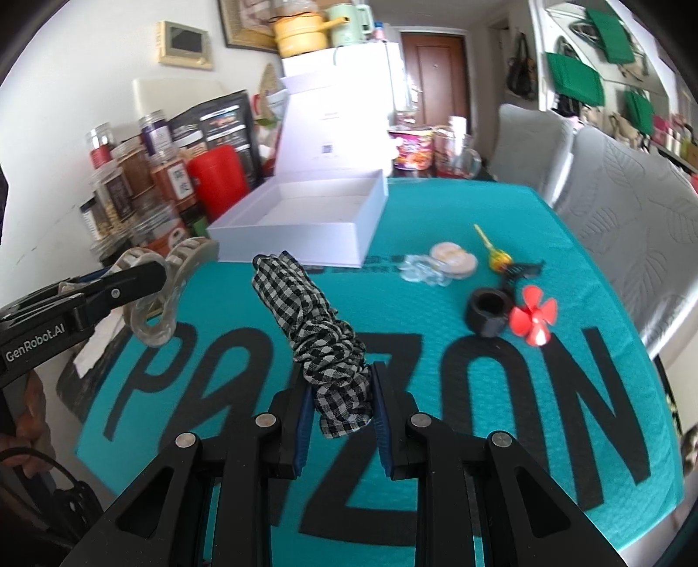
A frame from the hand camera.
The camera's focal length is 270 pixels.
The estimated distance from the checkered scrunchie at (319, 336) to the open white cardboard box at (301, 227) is 21.4 centimetres.
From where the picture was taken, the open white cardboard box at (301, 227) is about 29.5 centimetres away.
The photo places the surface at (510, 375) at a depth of 18.0 centimetres.
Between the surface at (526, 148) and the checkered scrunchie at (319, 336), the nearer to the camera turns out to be the checkered scrunchie at (319, 336).
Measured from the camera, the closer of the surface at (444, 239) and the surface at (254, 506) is the surface at (254, 506).
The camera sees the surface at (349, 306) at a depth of 26.5 centimetres.
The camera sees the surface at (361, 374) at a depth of 10.1 centimetres.
